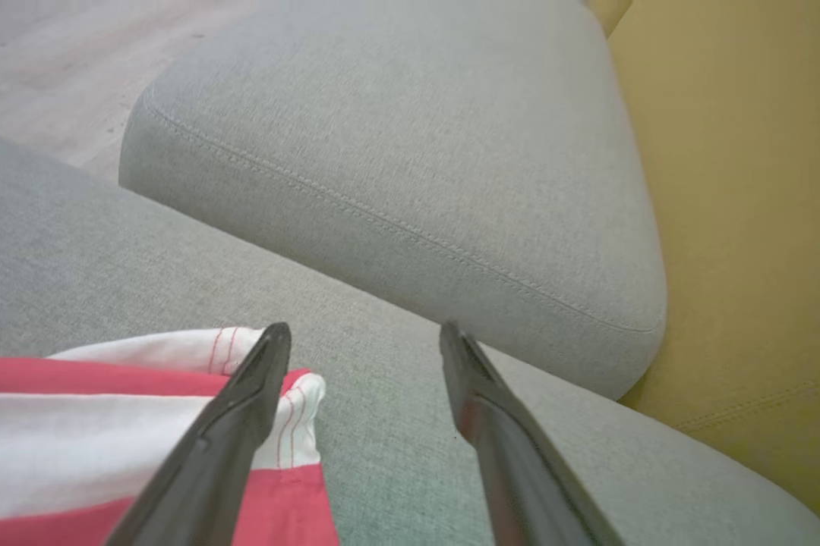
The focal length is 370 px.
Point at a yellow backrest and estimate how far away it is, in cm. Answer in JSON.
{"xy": [745, 227], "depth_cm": 35.0}
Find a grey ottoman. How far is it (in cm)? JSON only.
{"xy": [405, 152], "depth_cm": 32.9}
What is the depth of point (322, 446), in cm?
15.3
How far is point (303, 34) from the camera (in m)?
0.40
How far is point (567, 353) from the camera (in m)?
0.34
